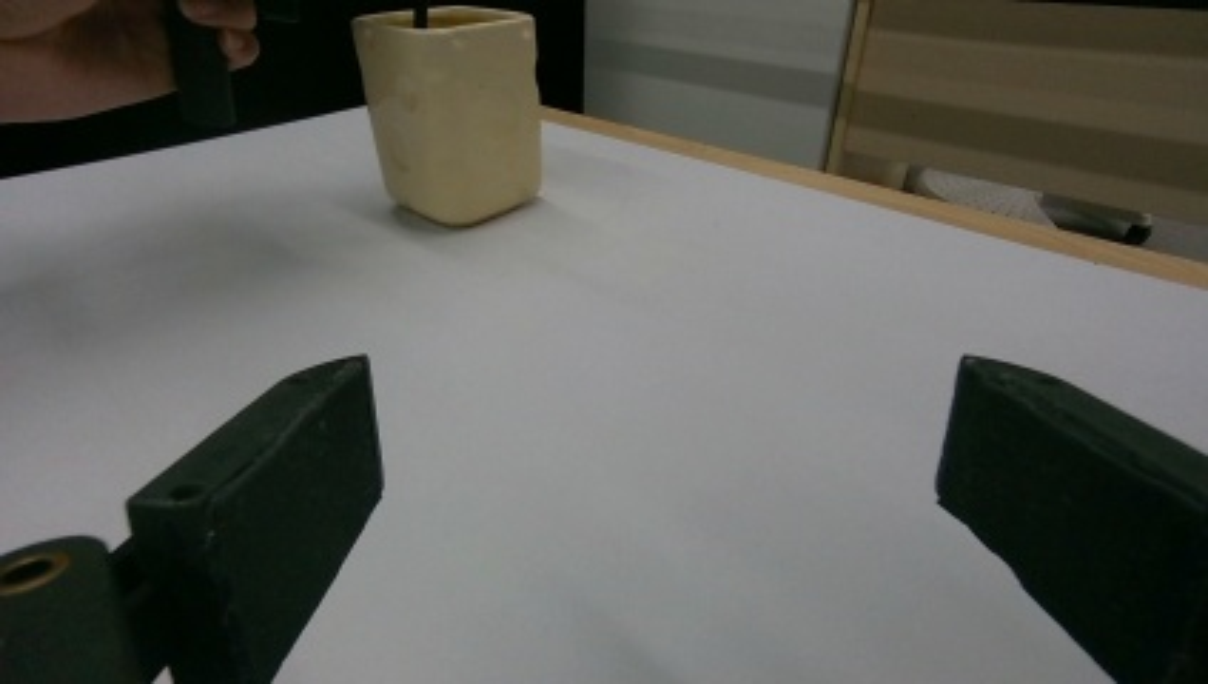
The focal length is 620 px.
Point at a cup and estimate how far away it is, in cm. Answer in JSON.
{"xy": [445, 72], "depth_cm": 31.9}
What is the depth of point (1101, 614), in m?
0.071
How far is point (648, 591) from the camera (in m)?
0.173
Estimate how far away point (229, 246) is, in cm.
35.6
